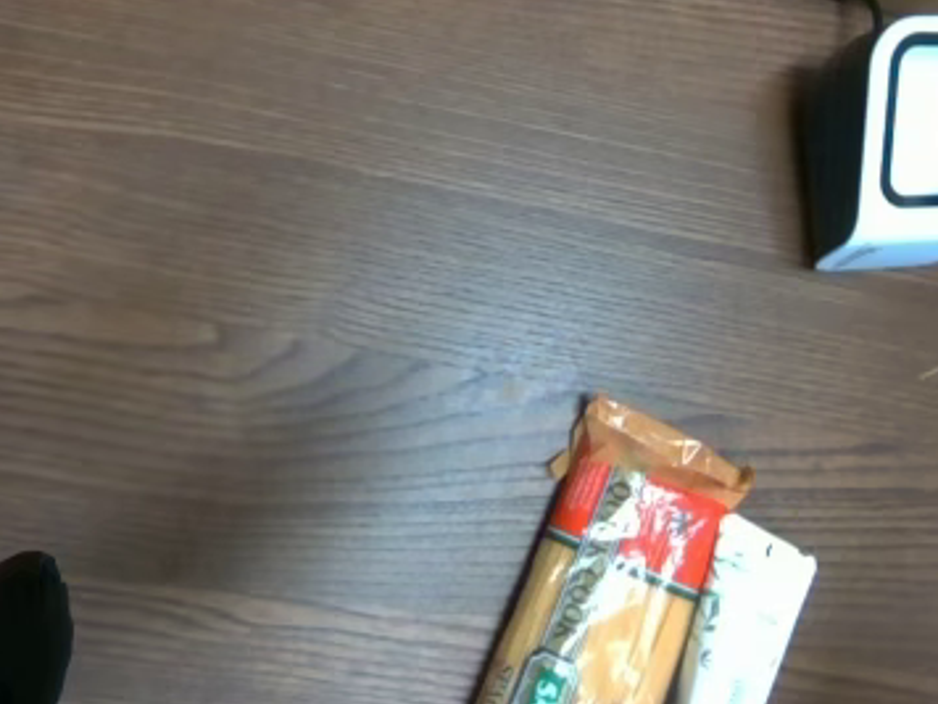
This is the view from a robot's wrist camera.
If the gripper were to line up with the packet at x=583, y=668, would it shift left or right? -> Right.
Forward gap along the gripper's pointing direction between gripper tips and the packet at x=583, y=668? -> 214 mm.
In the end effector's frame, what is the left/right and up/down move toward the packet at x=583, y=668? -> Right by 36 mm / down by 259 mm.
